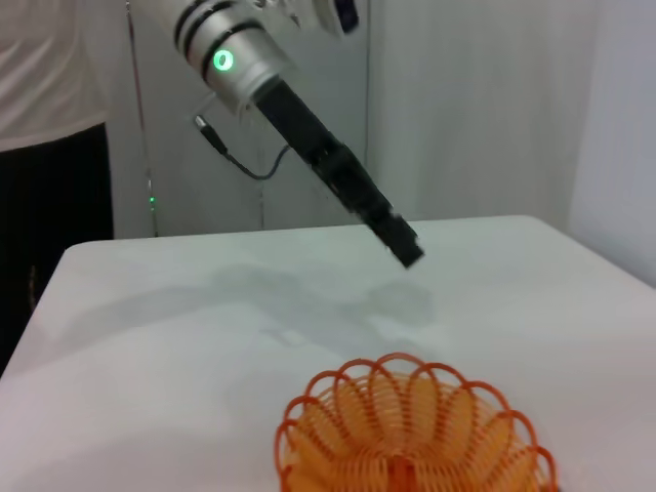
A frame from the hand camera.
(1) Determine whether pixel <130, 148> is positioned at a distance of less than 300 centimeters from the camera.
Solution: Yes
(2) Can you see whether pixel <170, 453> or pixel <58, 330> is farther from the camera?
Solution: Pixel <58, 330>
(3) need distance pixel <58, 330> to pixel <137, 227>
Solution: Roughly 159.5 centimeters
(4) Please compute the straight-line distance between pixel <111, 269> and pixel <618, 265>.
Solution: Roughly 58.2 centimeters
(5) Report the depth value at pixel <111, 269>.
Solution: Roughly 66.5 centimeters
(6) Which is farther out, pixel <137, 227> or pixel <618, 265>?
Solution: Pixel <137, 227>
